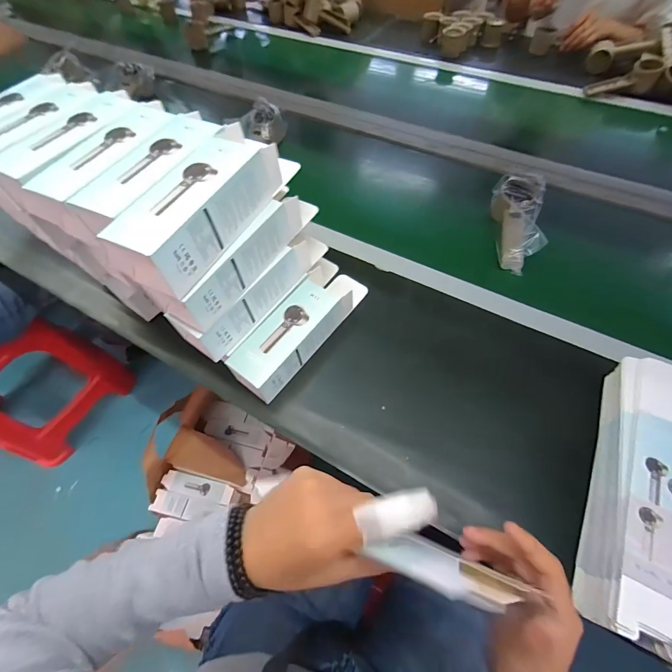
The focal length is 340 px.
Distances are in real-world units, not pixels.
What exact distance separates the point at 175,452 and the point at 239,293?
85.7 cm

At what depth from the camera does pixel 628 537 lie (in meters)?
0.30

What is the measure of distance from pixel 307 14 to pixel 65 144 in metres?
1.11

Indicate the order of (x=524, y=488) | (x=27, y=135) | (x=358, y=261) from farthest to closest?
(x=358, y=261), (x=524, y=488), (x=27, y=135)

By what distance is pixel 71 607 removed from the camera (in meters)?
0.25

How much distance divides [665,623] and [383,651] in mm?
324

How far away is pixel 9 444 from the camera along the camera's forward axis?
96.6 cm

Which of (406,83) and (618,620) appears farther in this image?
(406,83)

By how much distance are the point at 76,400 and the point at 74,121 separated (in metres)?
1.03

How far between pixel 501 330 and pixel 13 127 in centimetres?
65.9

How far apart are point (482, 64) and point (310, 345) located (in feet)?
3.67

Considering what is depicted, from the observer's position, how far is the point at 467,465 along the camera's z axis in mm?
501

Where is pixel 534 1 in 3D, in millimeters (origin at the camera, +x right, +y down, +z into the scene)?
(531, -892, 912)

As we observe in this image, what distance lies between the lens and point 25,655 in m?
0.23

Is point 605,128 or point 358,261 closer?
point 358,261

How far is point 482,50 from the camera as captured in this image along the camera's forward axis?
1023 millimetres

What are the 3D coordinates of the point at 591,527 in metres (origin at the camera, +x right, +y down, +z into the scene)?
(0.268, 0.201, 0.358)

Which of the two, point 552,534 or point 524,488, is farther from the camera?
point 524,488

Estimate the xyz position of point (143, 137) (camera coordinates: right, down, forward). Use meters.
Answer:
(-0.205, -0.212, 0.364)

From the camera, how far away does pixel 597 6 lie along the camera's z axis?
38.87 inches

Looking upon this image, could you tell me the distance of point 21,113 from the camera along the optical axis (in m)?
0.39

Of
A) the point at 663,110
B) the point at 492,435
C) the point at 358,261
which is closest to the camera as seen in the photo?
the point at 492,435

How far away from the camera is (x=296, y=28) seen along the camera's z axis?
1.14 metres
